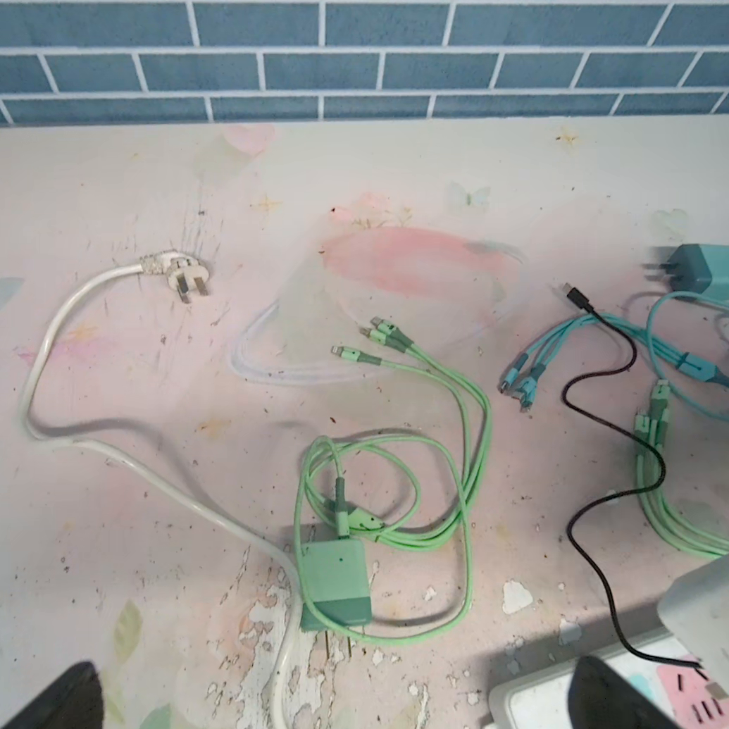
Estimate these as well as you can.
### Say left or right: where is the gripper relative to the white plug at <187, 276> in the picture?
Right.

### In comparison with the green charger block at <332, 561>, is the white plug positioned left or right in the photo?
Left.

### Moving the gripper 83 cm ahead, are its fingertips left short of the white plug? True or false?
False.

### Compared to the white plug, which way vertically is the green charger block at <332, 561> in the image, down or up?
Down.

